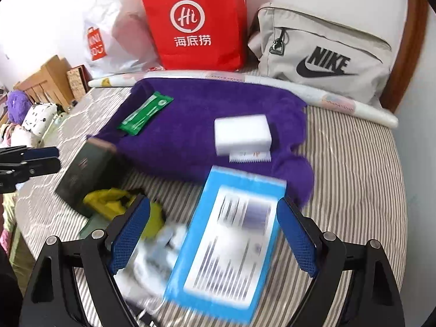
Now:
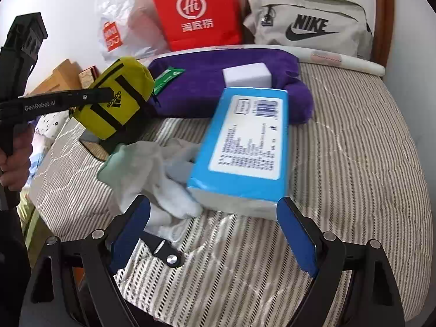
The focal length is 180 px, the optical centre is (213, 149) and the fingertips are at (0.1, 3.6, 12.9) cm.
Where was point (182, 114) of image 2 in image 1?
[162, 171]
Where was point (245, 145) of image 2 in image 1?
[223, 267]
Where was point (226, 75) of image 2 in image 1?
[217, 131]
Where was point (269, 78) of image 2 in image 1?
[268, 143]
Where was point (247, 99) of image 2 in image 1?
[235, 197]
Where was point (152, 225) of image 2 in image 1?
[134, 298]
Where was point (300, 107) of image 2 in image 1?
[297, 195]
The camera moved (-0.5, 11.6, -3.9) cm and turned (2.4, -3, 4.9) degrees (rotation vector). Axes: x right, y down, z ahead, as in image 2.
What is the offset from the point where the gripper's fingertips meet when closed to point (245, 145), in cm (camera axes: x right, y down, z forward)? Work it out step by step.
Match in image 1: (223, 267)
Lens distortion: too large to triangulate
Depth ≈ 17.2 cm
Right of the camera = (x - centre x) · depth / focal length = (245 - 213) · 17.2 / 180 = 3.1 cm
Down from the camera = (y - centre y) · depth / focal length = (145 - 149) · 17.2 / 180 = -0.4 cm
From the fingertips = (right, down, depth) - fingertips = (3.1, -0.4, 17.2) - (0.1, 3.6, 12.9) = (3.0, -4.0, 4.3) cm
Would closing now pinch that exact spot? no
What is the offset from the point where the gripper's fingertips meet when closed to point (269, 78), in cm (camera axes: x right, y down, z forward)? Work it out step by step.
Match in image 1: (268, 143)
Lens distortion: too large to triangulate
Depth ≈ 28.2 cm
Right of the camera ≈ 9.7 cm
Down from the camera ≈ -12.1 cm
From the fingertips = (right, down, depth) - fingertips = (9.7, -12.1, 28.2) - (0.1, 3.6, 12.9) = (9.6, -15.7, 15.3) cm
Would closing now pinch that exact spot? no
